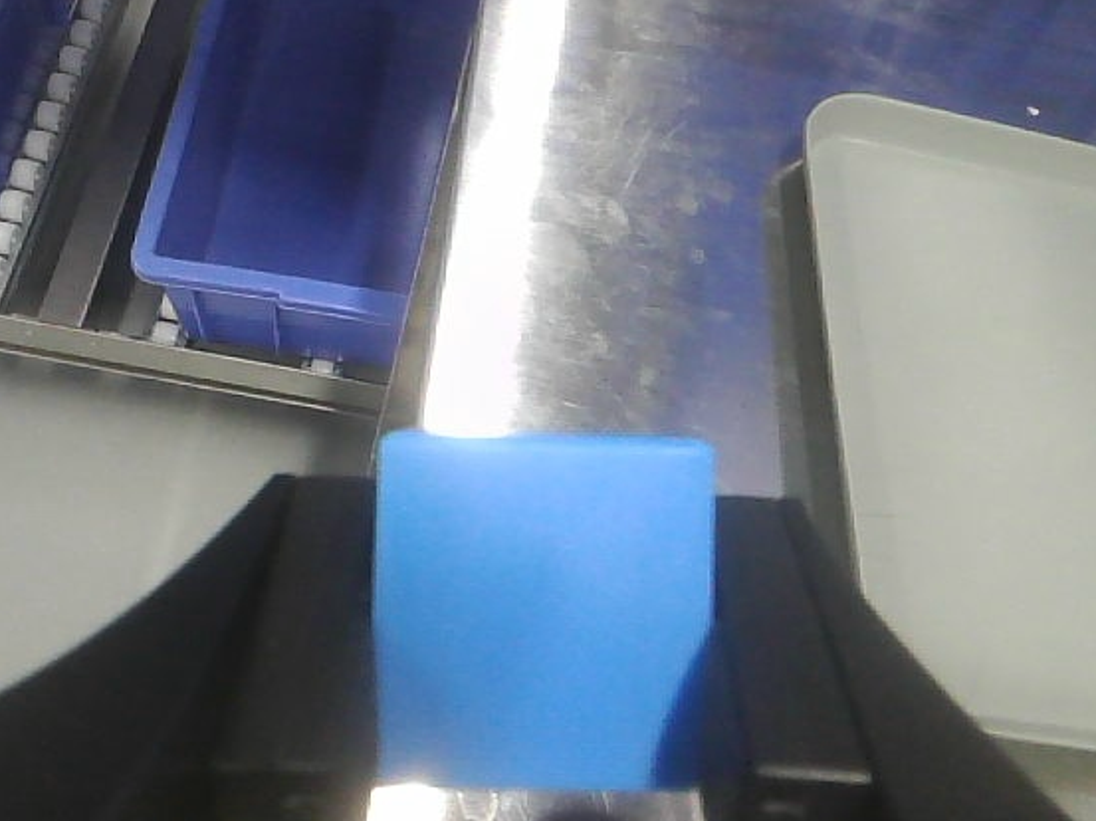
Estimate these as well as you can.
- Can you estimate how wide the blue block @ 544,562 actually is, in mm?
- 33 mm
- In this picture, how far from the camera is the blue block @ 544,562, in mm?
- 97 mm
